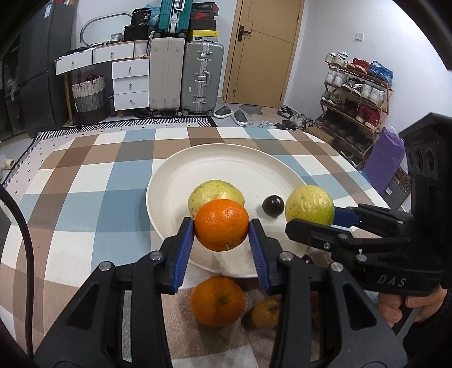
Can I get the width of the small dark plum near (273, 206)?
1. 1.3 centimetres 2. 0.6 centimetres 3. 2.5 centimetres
3.
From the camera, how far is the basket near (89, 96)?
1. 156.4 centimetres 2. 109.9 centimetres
2.
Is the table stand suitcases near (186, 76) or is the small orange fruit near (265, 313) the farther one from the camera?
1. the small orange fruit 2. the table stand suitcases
2.
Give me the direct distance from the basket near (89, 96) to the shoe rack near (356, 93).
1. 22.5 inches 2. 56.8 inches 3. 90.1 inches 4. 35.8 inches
3.
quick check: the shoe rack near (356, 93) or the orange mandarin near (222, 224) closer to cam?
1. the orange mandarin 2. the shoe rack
1.
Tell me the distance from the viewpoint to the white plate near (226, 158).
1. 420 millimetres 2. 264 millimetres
2.
